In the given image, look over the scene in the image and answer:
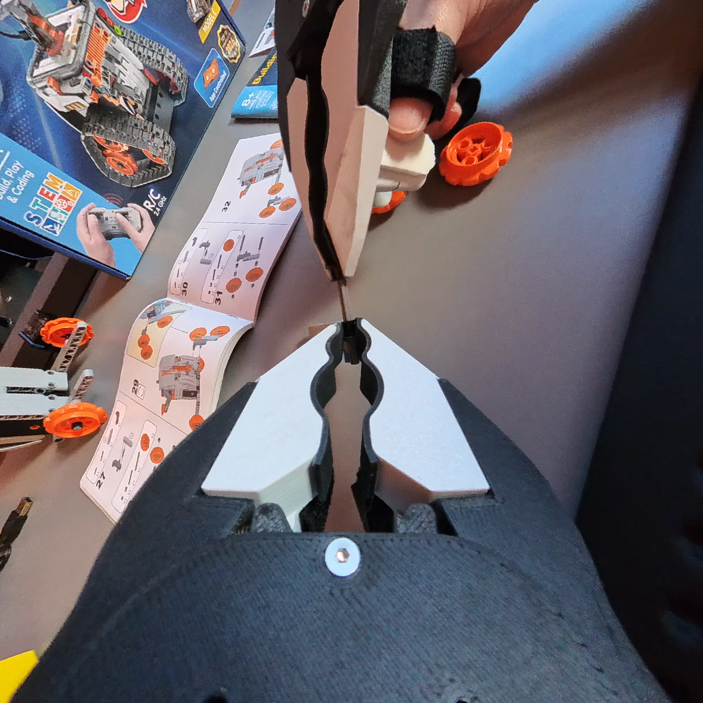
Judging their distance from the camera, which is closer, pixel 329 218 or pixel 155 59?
pixel 329 218

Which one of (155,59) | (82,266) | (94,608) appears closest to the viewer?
(94,608)

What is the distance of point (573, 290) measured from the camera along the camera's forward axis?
14.2cm

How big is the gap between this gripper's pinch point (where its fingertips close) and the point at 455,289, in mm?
65

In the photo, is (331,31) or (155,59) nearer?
(331,31)

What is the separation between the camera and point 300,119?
146mm

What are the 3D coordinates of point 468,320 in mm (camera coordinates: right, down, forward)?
(63, -17, 160)

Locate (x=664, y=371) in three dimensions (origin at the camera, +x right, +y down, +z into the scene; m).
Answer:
(0.113, 0.007, 0.107)

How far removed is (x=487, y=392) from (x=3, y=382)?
403 millimetres

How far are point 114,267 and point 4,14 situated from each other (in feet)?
0.608

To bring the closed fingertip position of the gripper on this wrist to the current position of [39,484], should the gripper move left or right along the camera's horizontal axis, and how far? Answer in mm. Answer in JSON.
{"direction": "left", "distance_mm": 309}

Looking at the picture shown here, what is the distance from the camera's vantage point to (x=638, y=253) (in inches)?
5.32

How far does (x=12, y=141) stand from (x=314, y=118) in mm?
274

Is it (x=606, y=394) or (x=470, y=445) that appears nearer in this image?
(x=470, y=445)

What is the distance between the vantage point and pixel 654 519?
0.316ft

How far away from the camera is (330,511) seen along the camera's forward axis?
16.3 cm

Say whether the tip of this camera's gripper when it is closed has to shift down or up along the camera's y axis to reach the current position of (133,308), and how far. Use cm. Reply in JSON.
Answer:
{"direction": "up", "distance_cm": 3.1}

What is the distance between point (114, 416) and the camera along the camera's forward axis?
26.8cm

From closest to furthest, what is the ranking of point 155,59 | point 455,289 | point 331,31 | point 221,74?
point 331,31
point 455,289
point 155,59
point 221,74

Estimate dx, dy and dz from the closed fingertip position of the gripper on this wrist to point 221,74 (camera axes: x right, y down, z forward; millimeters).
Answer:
(-151, -309, 192)

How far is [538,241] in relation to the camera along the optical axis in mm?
155

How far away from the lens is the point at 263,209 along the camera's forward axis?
0.260 metres

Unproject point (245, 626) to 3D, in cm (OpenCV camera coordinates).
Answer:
(-1.5, 4.0, 4.3)

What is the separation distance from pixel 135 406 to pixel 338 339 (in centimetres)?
23.1

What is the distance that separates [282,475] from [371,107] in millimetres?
133

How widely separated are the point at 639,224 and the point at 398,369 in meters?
0.141

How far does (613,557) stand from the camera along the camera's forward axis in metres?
0.100
